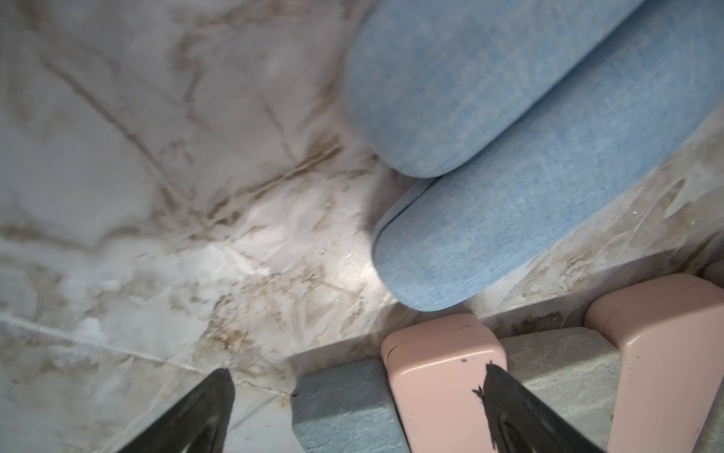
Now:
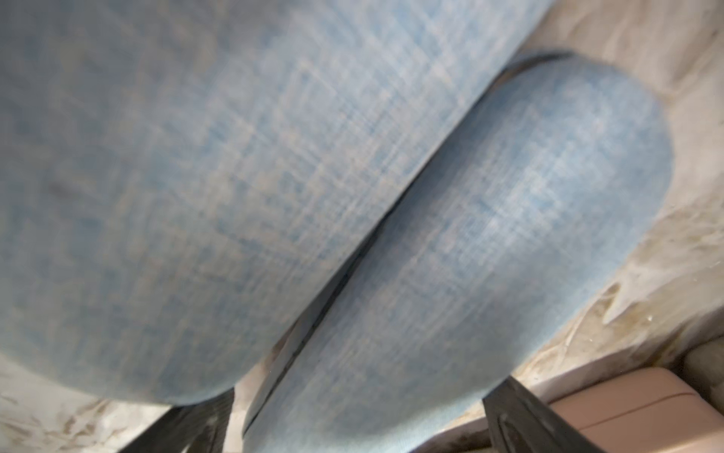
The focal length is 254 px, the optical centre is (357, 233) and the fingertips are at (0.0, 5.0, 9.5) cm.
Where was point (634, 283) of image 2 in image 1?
[693, 182]
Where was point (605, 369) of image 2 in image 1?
[650, 268]
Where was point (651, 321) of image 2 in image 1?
[692, 226]
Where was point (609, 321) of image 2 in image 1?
[668, 217]
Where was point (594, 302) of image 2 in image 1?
[665, 192]
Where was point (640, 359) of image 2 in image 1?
[675, 265]
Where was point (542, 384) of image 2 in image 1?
[604, 271]
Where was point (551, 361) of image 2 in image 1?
[618, 247]
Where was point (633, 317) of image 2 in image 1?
[683, 217]
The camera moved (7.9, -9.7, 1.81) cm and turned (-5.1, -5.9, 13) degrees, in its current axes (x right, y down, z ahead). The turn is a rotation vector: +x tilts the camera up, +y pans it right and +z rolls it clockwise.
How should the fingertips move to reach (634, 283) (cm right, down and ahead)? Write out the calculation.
Match in image 1: (693, 182)
Lens distortion: small
With the camera's turn undone = (693, 182) rotated by (5.1, 5.9, -13) degrees = (765, 53)
Disparity in y = 53 - 283 = -230 px
Pixels from centre = 53 - 233 = -180 px
Depth = (focal length * move down - pixels from centre * move ahead) / disparity = (254 * (-9.7) - (-180) * 1.81) / (-230) = (-2463.8 - (-325.8)) / (-230) = -2138 / (-230) = 9.3 cm
Right of the camera = (x - centre x) * depth / focal length = (634 - 357) * 9.3 / 254 = 10.1 cm
Down from the camera = (y - centre y) * depth / focal length = (283 - 233) * 9.3 / 254 = 1.8 cm
From the fingertips = (right, down, depth) - fingertips = (10.1, 1.8, 9.3) - (0.0, 5.0, 9.5) = (10.1, -3.2, -0.2) cm
Between the fingers? no
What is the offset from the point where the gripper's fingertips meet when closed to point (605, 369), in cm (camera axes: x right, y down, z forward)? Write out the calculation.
Match in image 1: (650, 268)
Lens distortion: small
With the camera's turn undone = (650, 268) rotated by (5.1, 5.9, -13) degrees = (718, 169)
Disparity in y = 169 - 369 = -200 px
Pixels from centre = 169 - 233 = -64 px
Depth = (focal length * move down - pixels from centre * move ahead) / disparity = (254 * (-9.7) - (-64) * 1.81) / (-200) = (-2463.8 - (-115.84)) / (-200) = -2347.96 / (-200) = 11.7 cm
Right of the camera ≈ 11.5 cm
Down from the camera ≈ 5.9 cm
From the fingertips = (right, down, depth) - fingertips = (11.5, 5.9, 11.7) - (0.0, 5.0, 9.5) = (11.5, 0.9, 2.2) cm
Between the fingers? no
